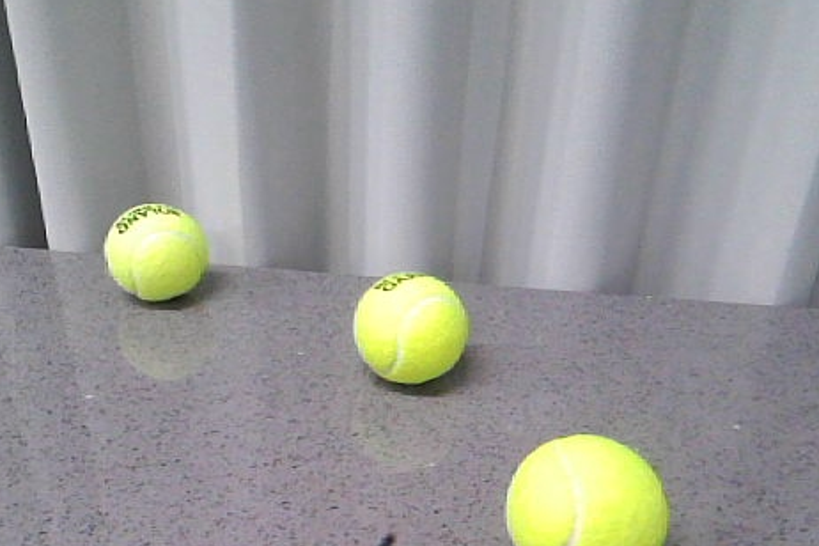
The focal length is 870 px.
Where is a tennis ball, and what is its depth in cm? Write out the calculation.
Position in the image: (587, 502)
Endpoints: (507, 513), (669, 513)
Apparent span = 669 − 507 = 162 px
True span ≈ 6.6 cm
Distance from the camera = focal length × true span / apparent span = 870 × 6.6 / 162 = 35.4 cm
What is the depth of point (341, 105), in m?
0.64
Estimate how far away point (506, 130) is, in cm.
63.2
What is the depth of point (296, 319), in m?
0.60
